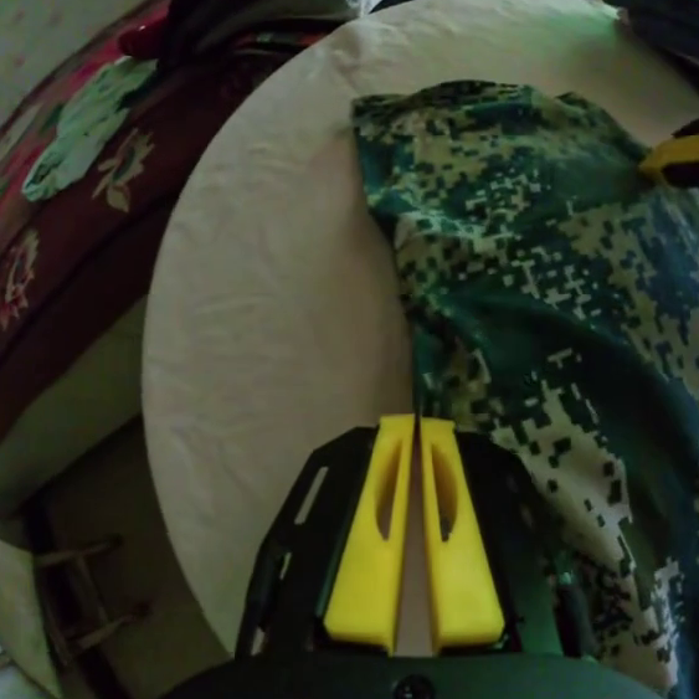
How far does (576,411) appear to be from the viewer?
0.539 feet

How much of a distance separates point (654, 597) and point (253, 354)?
0.29 m

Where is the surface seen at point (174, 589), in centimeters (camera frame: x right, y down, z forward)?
(-73.6, 86.6, 106.7)

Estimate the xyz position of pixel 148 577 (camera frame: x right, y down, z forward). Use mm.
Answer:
(-876, 852, 1106)

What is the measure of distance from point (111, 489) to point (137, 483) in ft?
0.60

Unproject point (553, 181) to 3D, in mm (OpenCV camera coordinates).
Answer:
(136, -128, 210)

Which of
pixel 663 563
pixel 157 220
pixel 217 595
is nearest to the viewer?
pixel 663 563

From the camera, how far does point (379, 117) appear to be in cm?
26.2

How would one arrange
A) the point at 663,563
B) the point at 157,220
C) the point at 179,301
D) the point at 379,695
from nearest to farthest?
the point at 379,695 → the point at 663,563 → the point at 179,301 → the point at 157,220

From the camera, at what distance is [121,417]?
3.275ft

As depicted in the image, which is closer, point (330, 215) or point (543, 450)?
point (543, 450)

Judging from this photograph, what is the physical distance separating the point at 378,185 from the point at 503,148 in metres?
0.10

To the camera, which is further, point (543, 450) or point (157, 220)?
point (157, 220)

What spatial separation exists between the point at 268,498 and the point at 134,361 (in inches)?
29.16

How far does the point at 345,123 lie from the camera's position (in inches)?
10.91

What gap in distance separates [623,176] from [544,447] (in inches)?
8.90

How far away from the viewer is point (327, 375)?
208 mm

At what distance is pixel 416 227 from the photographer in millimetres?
210

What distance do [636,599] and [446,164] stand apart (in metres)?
0.31

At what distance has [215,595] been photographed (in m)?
0.19

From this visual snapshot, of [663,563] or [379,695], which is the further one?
[663,563]

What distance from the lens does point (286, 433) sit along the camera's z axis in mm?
204

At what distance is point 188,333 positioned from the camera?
0.804 ft
